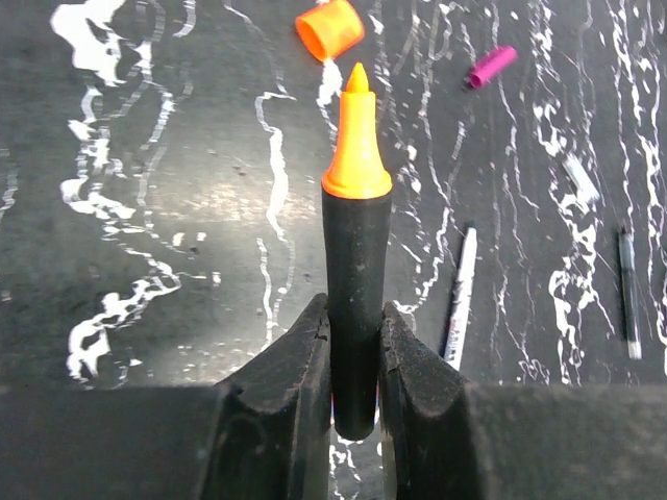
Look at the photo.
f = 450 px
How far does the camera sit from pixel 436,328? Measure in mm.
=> Around 300 millimetres
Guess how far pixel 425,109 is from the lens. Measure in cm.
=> Around 29.9 centimetres
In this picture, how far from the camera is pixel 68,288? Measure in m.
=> Around 0.219 metres
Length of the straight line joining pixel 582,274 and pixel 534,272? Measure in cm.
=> Around 5.5 centimetres
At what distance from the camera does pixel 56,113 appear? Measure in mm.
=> Around 218 millimetres
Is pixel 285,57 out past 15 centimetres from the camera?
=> Yes
